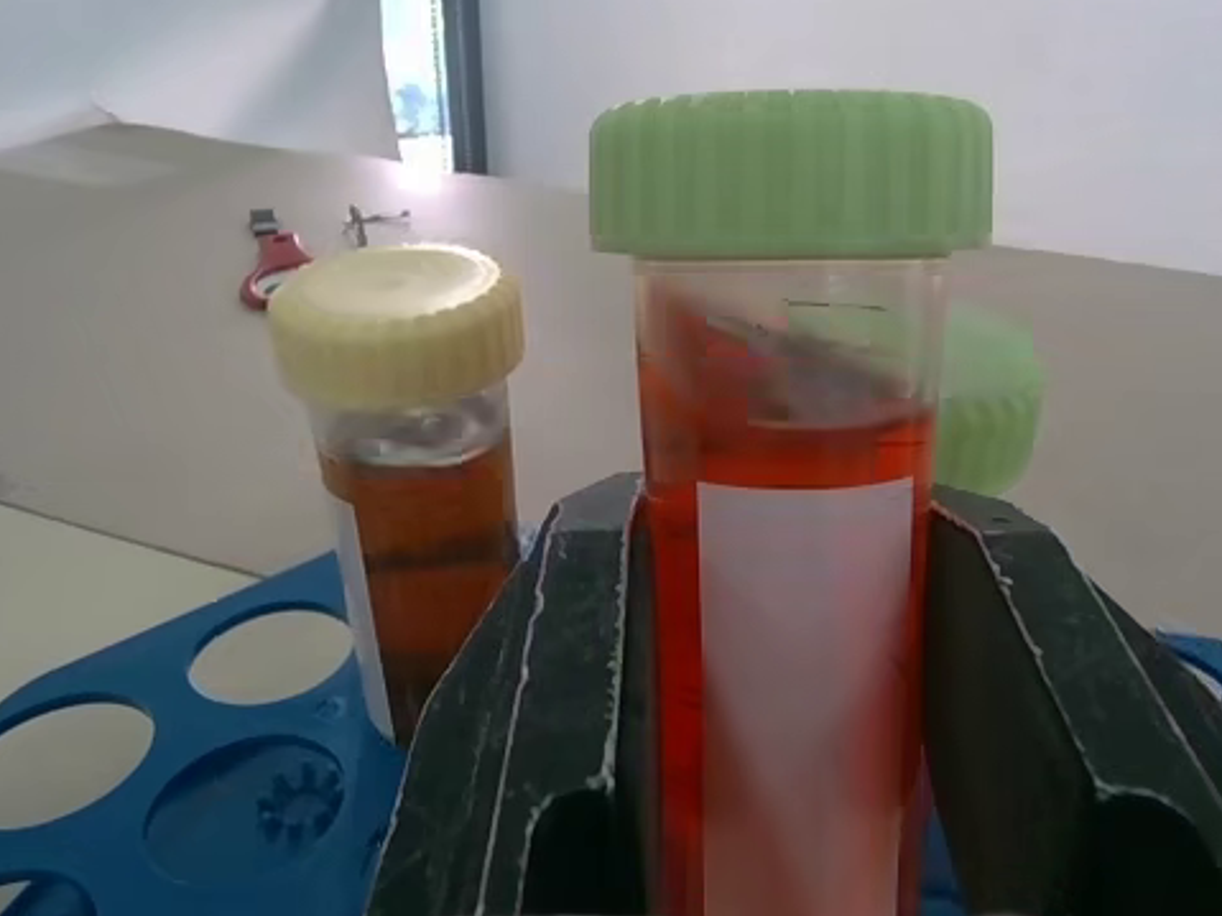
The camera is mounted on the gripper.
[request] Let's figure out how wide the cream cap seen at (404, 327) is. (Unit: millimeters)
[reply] 33
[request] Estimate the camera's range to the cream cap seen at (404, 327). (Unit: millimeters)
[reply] 131
